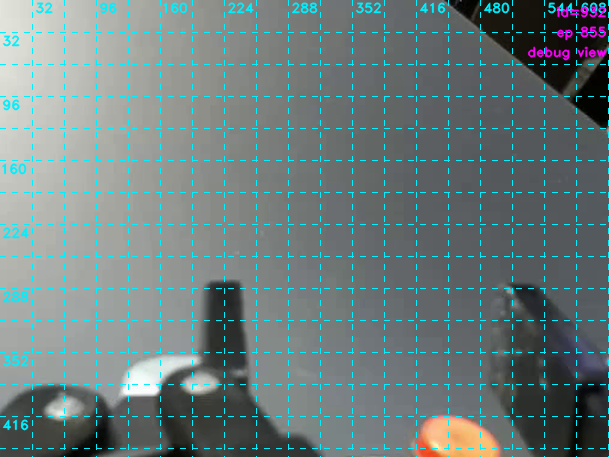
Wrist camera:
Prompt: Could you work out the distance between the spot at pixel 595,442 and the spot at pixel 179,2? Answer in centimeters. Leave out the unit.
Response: 32.1

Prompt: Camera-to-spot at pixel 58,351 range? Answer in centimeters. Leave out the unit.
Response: 31.1

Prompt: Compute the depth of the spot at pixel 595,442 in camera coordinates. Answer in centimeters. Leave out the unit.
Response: 13.1

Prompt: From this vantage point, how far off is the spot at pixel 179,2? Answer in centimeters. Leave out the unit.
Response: 40.5

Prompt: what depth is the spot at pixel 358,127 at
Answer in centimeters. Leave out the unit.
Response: 38.7

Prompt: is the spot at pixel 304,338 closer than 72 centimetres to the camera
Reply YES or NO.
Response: YES

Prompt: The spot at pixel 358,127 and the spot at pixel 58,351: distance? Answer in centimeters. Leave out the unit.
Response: 16.0

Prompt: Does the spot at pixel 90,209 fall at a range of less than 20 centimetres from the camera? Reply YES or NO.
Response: NO

